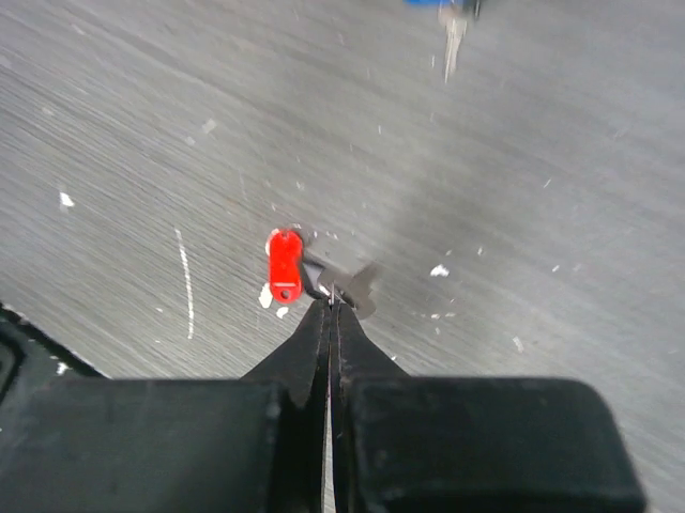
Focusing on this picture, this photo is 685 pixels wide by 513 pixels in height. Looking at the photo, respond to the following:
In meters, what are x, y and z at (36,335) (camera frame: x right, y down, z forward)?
(-0.234, 0.058, 0.324)

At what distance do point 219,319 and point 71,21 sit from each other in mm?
249

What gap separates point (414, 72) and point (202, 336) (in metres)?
0.226

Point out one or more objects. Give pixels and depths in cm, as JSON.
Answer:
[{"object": "red-tagged key", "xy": [284, 264], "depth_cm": 27.4}, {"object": "blue-tagged key", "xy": [454, 32], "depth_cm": 25.6}]

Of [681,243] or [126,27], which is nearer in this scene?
[681,243]

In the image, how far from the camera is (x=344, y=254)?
0.898ft

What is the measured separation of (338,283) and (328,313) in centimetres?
14.5

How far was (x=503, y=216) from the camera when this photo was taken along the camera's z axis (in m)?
0.254

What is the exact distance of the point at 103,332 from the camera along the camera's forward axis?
311 millimetres

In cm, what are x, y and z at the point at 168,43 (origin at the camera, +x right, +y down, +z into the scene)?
(-11.9, -15.5, 29.5)

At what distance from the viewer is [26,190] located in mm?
322

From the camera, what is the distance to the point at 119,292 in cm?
30.8

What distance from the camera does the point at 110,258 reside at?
1.012 ft

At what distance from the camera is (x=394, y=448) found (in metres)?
0.031

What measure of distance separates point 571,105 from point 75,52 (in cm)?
34.5

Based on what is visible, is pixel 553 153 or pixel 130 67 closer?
pixel 553 153

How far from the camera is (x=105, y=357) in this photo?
0.311 meters
